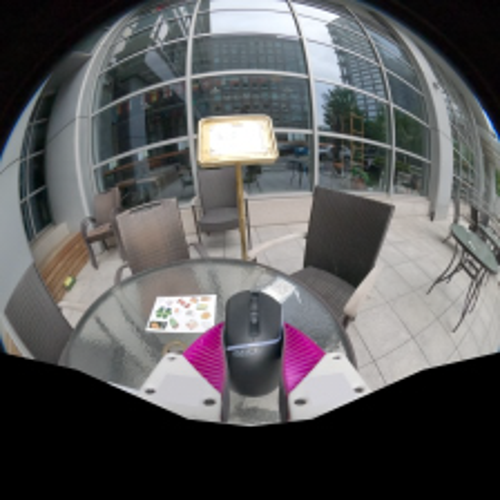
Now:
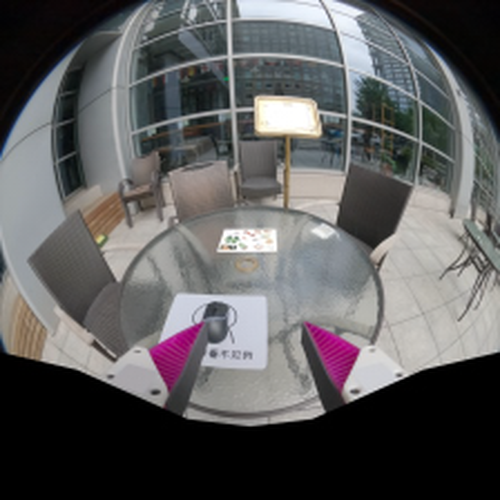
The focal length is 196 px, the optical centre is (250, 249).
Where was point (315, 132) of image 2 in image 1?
[270, 155]
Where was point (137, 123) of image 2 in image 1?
[99, 156]
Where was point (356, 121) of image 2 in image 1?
[323, 136]
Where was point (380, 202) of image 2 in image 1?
[354, 229]
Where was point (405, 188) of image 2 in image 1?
[383, 209]
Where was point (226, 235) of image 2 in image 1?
[158, 306]
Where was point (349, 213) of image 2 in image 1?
[318, 246]
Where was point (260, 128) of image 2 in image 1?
[203, 157]
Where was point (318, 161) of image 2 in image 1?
[286, 182]
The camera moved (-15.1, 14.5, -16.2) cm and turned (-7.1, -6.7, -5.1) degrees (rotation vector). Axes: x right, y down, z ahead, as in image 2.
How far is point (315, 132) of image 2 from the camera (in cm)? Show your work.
Match in image 1: (270, 155)
Lens distortion: too large to triangulate
Depth ~ 102.9 cm
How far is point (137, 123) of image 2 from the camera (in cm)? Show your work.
Match in image 1: (99, 156)
Lens distortion: too large to triangulate
Depth ~ 243.5 cm
